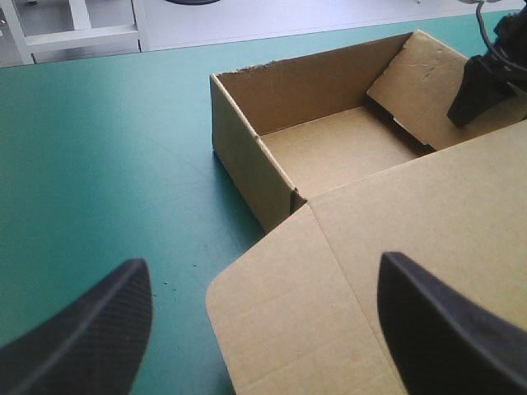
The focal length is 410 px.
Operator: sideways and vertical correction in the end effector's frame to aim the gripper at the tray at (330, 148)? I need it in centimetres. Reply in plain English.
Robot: It's 8.8 cm right and 7.3 cm down.
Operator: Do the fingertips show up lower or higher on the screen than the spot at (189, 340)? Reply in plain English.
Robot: The fingertips are higher in the photo.
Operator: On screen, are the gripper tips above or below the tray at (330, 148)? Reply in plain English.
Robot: In the picture, the gripper tips are below the tray at (330, 148).
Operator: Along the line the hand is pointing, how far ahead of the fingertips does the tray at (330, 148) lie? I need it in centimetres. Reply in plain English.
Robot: I'd say 38.0 cm.
